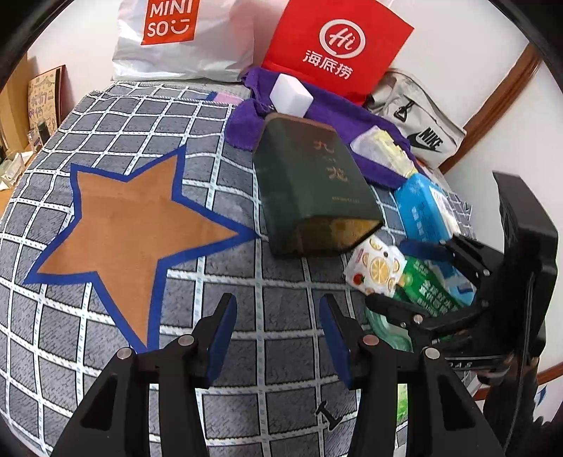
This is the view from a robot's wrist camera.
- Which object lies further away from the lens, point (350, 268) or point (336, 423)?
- point (350, 268)
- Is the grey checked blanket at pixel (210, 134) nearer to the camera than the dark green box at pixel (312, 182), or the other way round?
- the dark green box
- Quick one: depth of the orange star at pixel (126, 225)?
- ~13.6 centimeters
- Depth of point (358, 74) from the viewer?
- ~30.0 centimeters
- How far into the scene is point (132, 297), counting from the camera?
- ~11.8 centimeters
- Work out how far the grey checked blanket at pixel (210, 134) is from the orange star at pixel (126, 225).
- ~13.6 centimeters
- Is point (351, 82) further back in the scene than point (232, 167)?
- yes
